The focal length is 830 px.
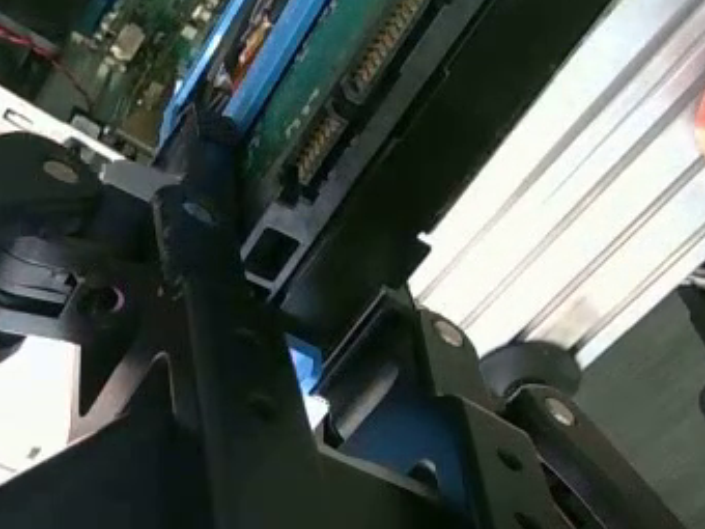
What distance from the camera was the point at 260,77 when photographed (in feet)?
0.49

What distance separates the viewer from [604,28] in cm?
48.7

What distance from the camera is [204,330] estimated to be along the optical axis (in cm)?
8.7

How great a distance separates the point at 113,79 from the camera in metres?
0.38

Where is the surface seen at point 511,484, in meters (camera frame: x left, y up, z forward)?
(-0.017, -0.024, 0.093)

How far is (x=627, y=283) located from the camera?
588 mm

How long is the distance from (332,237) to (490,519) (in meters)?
0.06

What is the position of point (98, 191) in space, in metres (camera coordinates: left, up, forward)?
(0.035, 0.010, 0.111)

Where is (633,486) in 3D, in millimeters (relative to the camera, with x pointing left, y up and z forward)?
(-36, -29, 116)

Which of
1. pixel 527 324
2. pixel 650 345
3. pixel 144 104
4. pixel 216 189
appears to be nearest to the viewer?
pixel 216 189

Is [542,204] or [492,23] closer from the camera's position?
[492,23]

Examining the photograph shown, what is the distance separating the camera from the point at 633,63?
1.640 feet

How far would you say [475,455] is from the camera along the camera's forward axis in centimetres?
9.5

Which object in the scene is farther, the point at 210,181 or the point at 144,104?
the point at 144,104

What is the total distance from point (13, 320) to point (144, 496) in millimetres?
41

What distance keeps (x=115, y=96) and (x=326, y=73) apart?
262 millimetres

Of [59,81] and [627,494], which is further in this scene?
[59,81]

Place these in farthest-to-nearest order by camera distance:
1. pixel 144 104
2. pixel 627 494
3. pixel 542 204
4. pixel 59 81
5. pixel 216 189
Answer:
1. pixel 542 204
2. pixel 144 104
3. pixel 59 81
4. pixel 216 189
5. pixel 627 494

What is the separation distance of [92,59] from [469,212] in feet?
0.87

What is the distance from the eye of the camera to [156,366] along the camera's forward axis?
91mm

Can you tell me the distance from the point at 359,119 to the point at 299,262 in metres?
0.03

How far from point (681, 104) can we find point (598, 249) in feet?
0.34

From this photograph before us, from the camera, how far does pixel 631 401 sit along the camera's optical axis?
191.1cm
